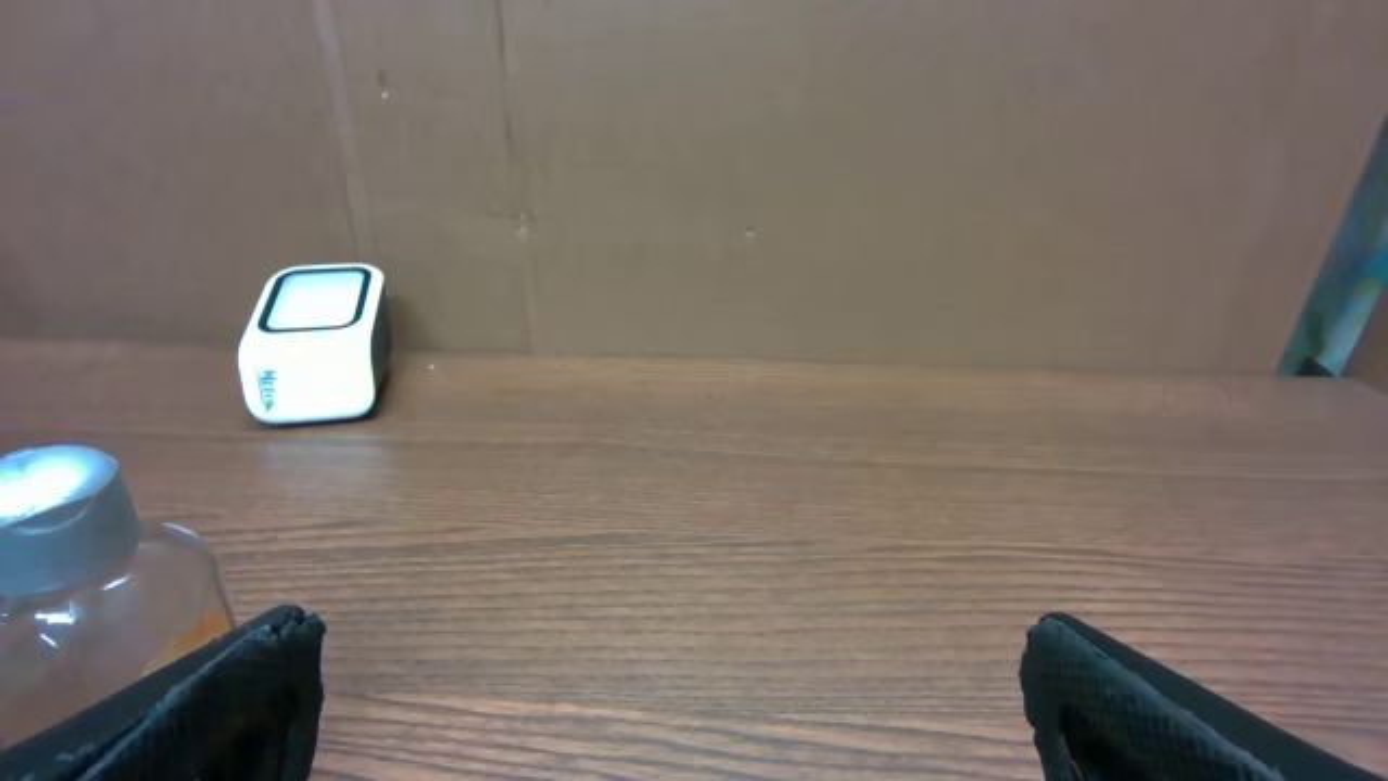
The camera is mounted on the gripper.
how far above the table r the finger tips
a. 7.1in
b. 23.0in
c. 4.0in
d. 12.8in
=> a.
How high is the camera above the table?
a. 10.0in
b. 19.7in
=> a.
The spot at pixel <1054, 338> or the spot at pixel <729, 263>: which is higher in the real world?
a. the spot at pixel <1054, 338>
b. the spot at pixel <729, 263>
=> b.
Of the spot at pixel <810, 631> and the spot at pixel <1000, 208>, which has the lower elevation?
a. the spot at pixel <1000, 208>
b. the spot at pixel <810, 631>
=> b.
